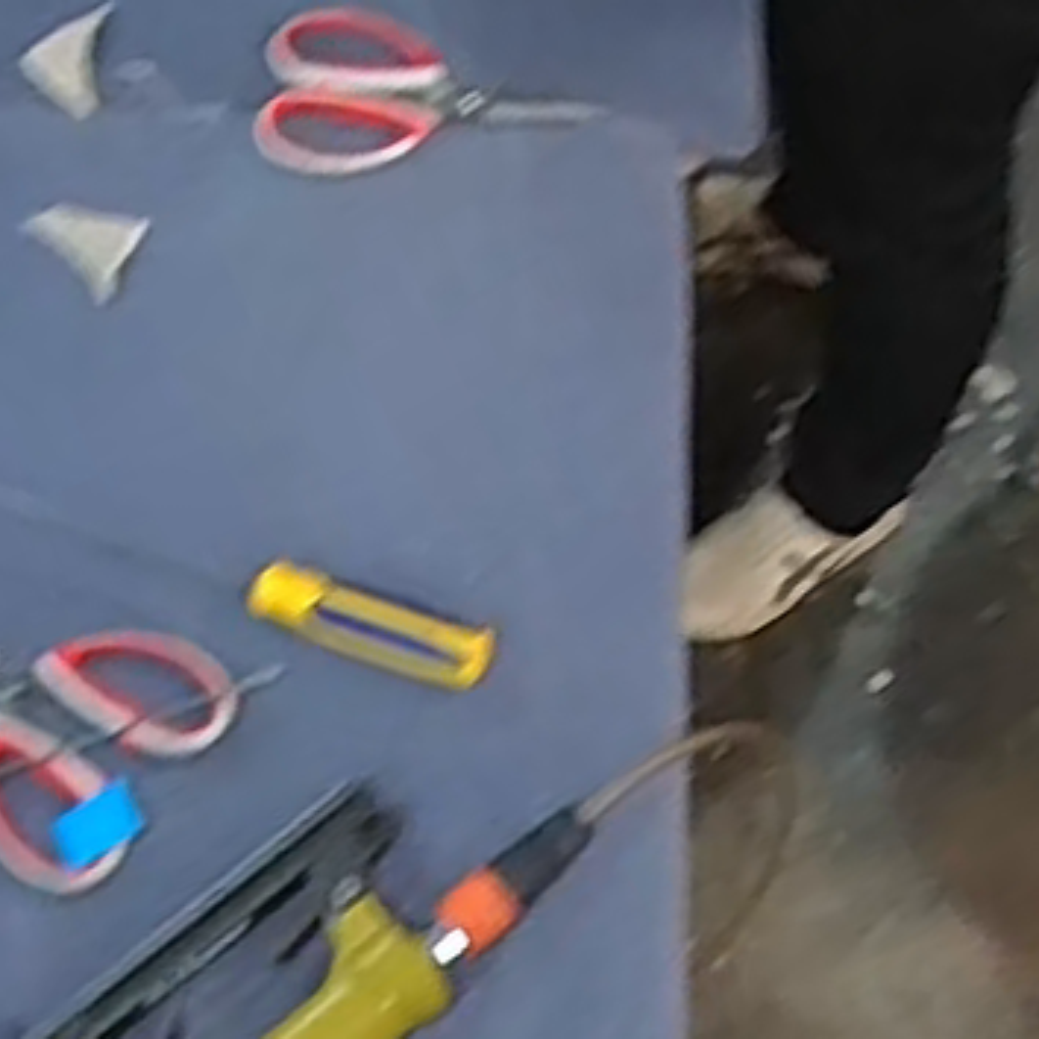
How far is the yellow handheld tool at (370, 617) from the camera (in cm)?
77.3
